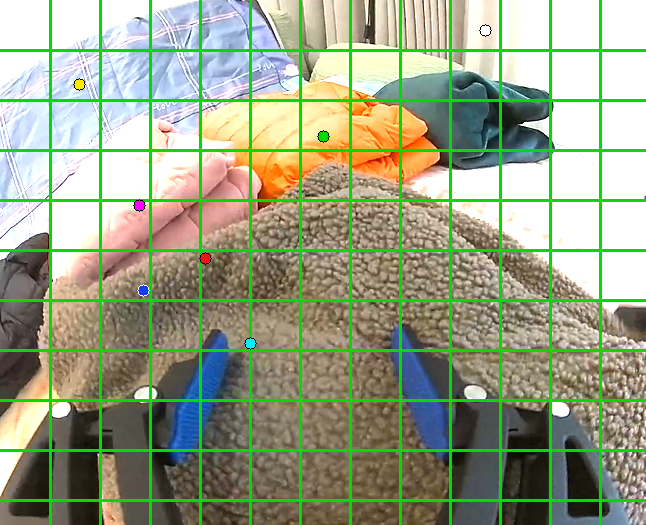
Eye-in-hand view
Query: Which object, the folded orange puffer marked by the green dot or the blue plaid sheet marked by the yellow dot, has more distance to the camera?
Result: the blue plaid sheet
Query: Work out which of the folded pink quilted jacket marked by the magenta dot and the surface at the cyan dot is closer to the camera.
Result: the surface at the cyan dot
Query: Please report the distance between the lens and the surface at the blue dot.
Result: 137 millimeters
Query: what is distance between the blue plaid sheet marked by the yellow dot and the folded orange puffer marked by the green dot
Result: 867 millimeters
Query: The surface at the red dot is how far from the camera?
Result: 150 millimeters
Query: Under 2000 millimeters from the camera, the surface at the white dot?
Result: yes
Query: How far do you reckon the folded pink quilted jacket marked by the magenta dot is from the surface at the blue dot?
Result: 121 millimeters
